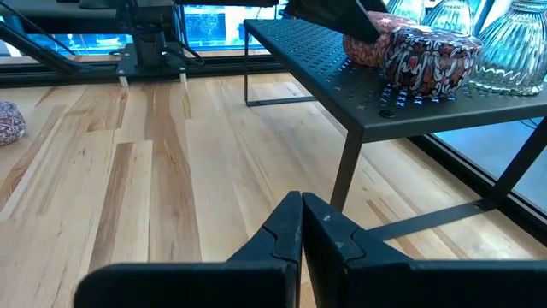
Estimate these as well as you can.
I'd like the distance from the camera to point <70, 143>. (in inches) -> approximately 14.2 inches
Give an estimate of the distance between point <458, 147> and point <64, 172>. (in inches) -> approximately 19.6 inches
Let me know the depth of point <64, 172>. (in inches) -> approximately 12.4 inches
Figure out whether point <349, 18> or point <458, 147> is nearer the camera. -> point <349, 18>
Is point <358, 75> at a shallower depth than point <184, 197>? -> yep
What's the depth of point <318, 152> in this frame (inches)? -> approximately 15.0 inches
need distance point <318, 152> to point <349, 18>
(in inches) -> approximately 7.3 inches
